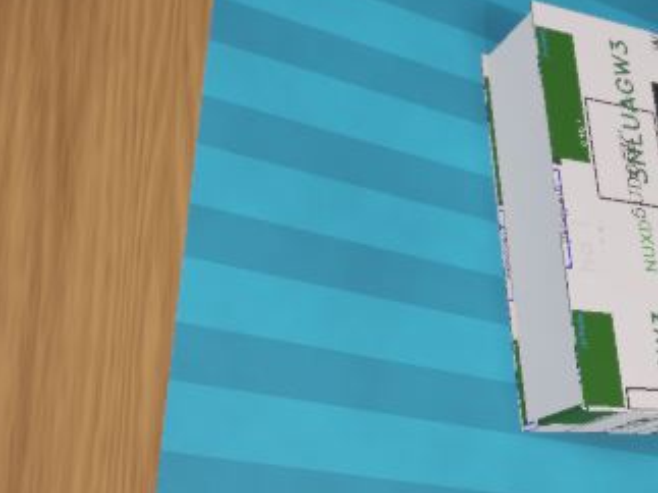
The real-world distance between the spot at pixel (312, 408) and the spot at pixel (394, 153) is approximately 9.7 cm.
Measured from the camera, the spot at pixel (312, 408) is 26.8 cm away.
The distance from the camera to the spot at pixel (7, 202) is 25.8 cm.
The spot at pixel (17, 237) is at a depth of 25.5 cm.
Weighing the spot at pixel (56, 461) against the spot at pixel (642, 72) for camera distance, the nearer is the spot at pixel (56, 461).
